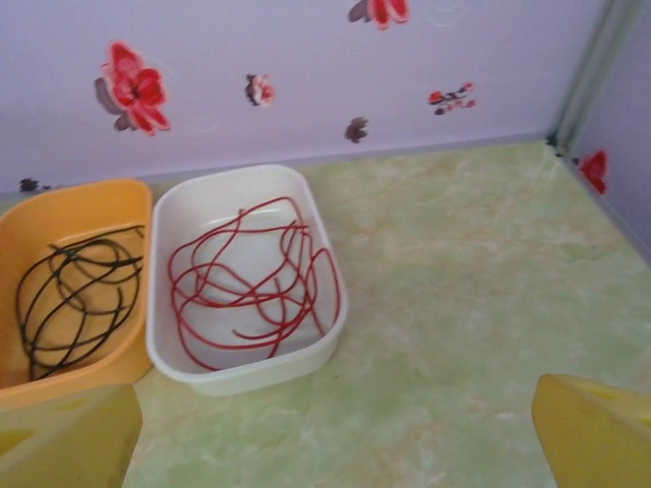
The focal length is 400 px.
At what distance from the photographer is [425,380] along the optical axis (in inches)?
13.50

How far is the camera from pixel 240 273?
42.8cm

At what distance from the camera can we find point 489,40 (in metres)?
0.498

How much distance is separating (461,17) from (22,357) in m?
0.600

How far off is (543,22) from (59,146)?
655mm

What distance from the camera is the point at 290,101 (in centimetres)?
52.9

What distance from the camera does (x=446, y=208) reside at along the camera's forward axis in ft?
1.589

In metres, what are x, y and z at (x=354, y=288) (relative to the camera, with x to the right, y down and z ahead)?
(0.027, 0.045, 0.413)

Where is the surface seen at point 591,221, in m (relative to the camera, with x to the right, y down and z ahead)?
(0.308, -0.028, 0.459)

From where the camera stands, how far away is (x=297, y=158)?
0.593 metres

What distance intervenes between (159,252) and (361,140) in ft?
1.104

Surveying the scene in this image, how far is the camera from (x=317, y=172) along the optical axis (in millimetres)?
546

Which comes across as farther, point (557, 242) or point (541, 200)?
point (541, 200)

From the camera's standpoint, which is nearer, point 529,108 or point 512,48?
point 512,48

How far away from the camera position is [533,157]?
544 millimetres

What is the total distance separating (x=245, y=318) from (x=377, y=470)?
179mm

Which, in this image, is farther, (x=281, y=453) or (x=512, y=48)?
(x=512, y=48)

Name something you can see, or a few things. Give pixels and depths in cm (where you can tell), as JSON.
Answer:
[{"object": "looping red cable", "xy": [255, 295]}, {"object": "black cable", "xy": [74, 295]}, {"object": "orange tub", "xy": [61, 201], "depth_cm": 44.6}]
